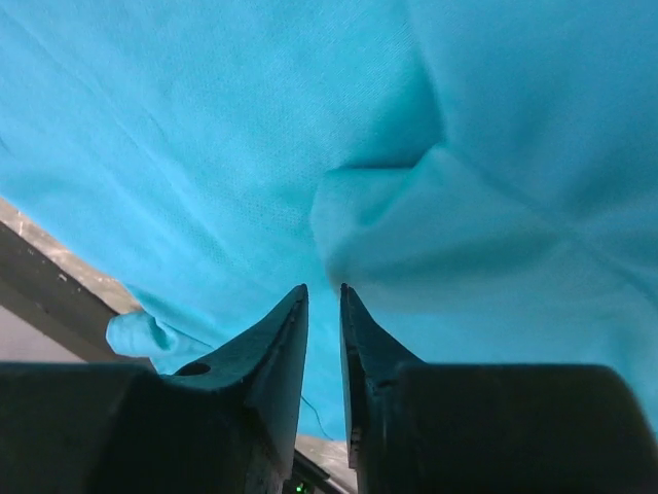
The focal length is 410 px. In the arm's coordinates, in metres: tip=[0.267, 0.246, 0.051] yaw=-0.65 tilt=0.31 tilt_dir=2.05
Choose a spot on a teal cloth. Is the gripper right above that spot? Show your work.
Teal cloth: pixel (448, 159)
Going straight down, the gripper lands at: (337, 260)
Error right in the picture ≈ 0.035 m
Error up in the picture ≈ 0.048 m
Picture right, in the arm's axes = (cos(yaw), sin(yaw)) = (cos(-0.65), sin(-0.65)) = (0.796, -0.605)
Picture up, in the arm's axes = (-sin(yaw), cos(yaw)) = (0.605, 0.796)
Move = error right × picture right + error up × picture up = 0.035 × (0.796, -0.605) + 0.048 × (0.605, 0.796) = (0.057, 0.017) m
Target = tip + move = (0.267, 0.246) + (0.057, 0.017) = (0.324, 0.263) m
Distance to move = √(0.057² + 0.017²) = 0.059 m
Lined up (within 0.02 m)? 0.059 ≥ 0.02, so no
